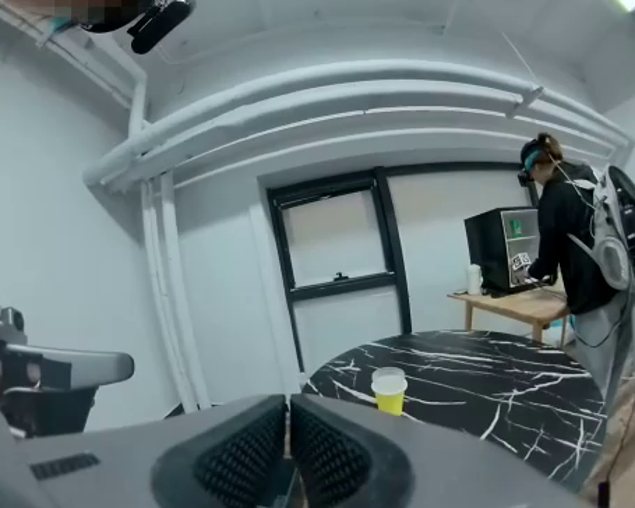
the point at (143, 355) depth from viewpoint - 4 ft
the point at (383, 117) observed depth - 5 ft
the paper cup at (390, 390) → the point at (232, 344) length - 4 ft
camera range to the point at (339, 230) - 6 ft
nearer of the point at (415, 228) and the paper cup at (390, 390) - the paper cup at (390, 390)
farther from viewpoint the point at (401, 284) vs the point at (232, 344) - the point at (401, 284)
